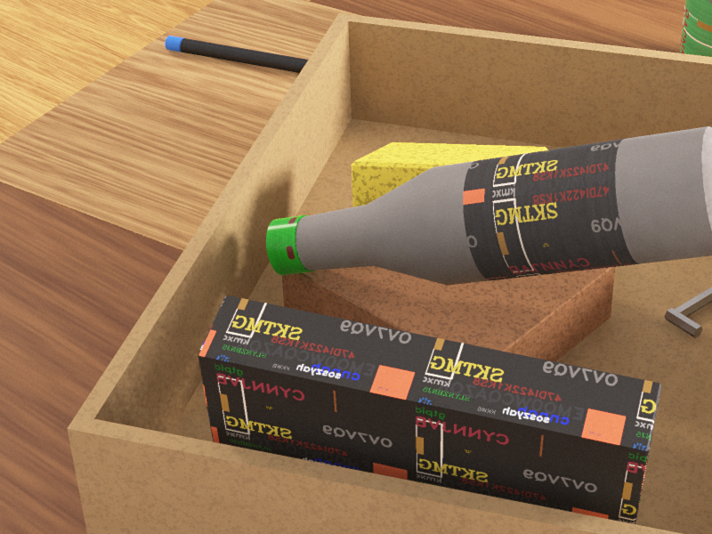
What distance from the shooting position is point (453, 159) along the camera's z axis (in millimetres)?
814

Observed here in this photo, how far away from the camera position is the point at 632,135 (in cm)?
94.4

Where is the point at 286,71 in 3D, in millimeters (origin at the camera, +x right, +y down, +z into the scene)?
(-49, -137, 1057)

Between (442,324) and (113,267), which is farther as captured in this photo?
(113,267)

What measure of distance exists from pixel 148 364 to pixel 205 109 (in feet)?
1.11

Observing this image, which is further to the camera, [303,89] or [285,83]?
[285,83]

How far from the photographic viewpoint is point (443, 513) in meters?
0.62

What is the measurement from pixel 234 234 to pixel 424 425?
0.23m

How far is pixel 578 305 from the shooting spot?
789mm

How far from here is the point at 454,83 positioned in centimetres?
95.9

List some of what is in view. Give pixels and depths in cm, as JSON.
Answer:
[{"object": "bottle", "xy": [521, 214], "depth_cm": 71.1}, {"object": "pen", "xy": [235, 53], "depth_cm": 106.3}]

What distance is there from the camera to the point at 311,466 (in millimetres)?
637

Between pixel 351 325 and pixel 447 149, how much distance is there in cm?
23.2

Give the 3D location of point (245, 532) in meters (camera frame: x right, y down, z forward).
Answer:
(-0.049, 0.117, 0.666)

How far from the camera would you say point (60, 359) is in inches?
32.07

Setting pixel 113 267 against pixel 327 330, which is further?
pixel 113 267

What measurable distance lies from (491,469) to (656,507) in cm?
12.4

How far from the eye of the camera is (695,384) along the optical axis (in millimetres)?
780
